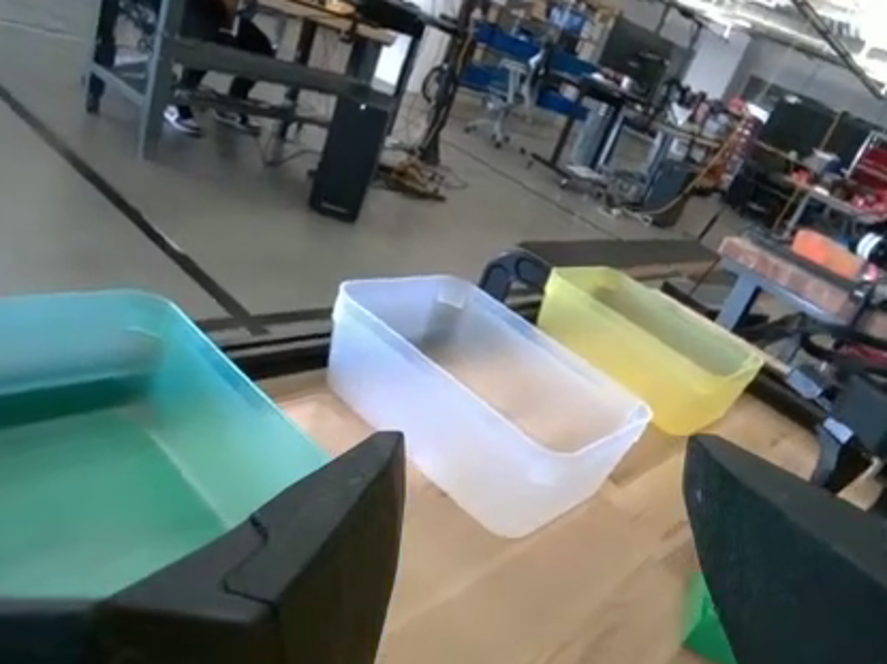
The off-center distance of the teal bin at [41, 428] from the gripper centerline is twenty-two centimetres left.
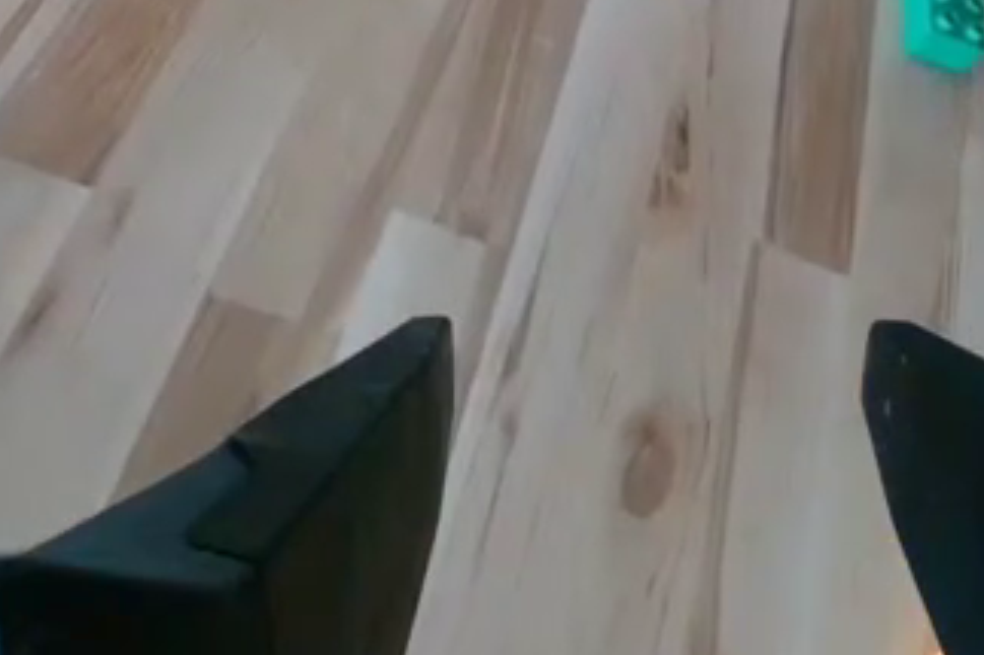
The off-center distance of the green block from the gripper centerline is fifteen centimetres right.
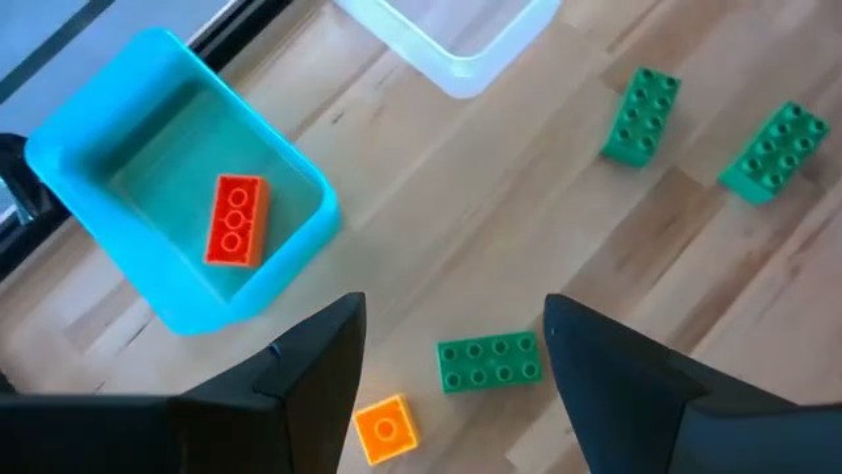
The off-center distance of the green block at [490, 362] from the gripper centerline is three centimetres right.
